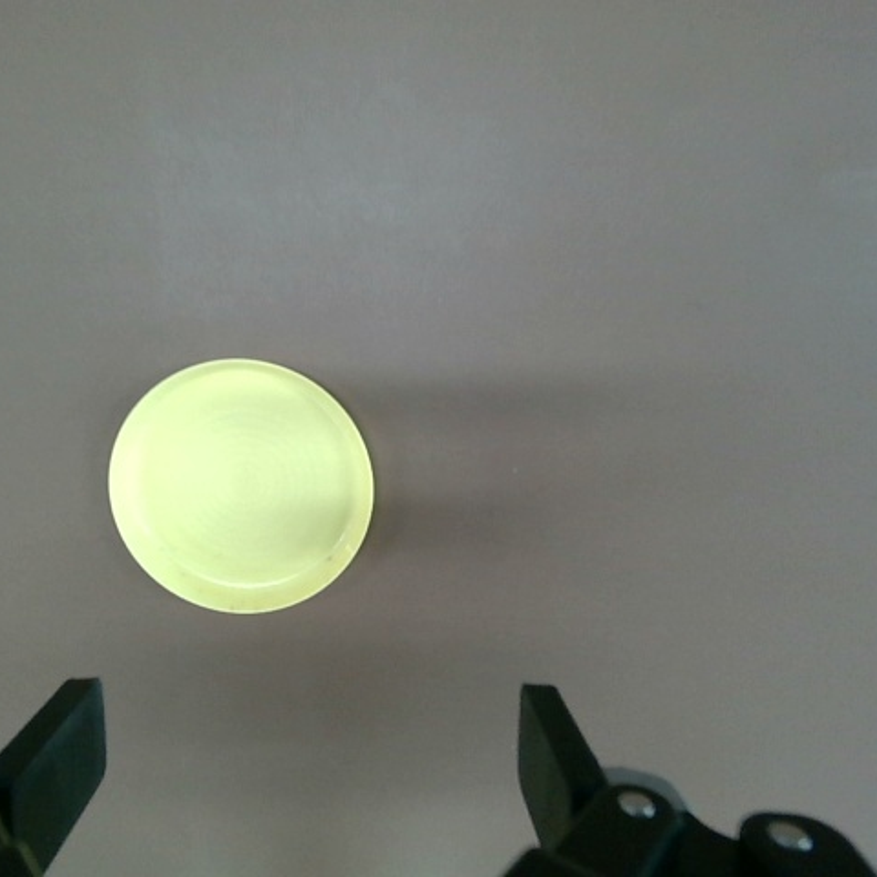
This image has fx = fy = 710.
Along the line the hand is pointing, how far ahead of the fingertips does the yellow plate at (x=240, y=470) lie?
346 millimetres
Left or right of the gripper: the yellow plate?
left
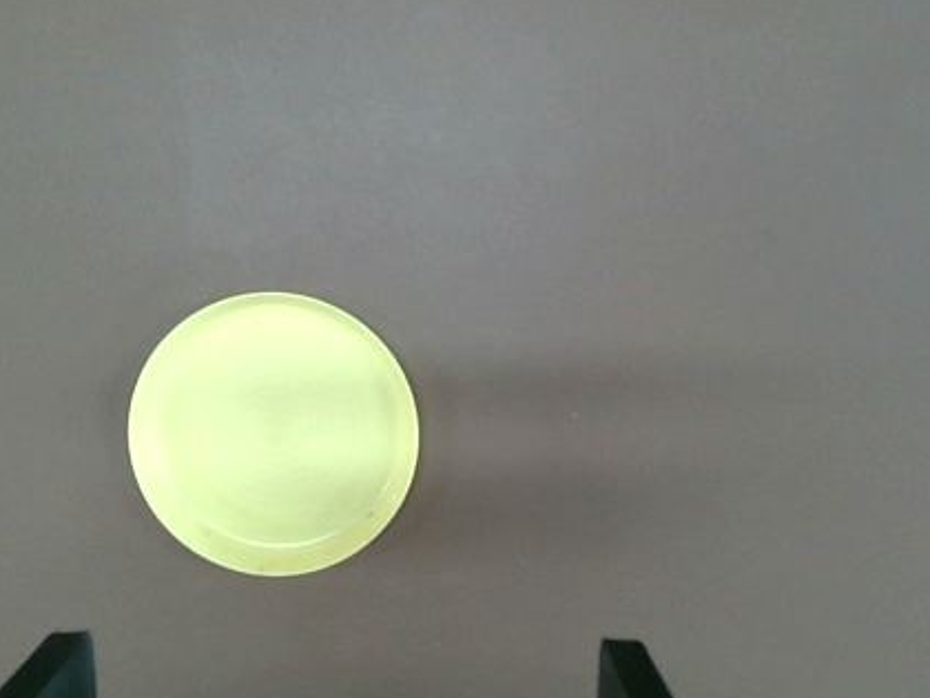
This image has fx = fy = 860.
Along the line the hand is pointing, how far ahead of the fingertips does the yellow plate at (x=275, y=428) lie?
394 millimetres
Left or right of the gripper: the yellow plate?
left
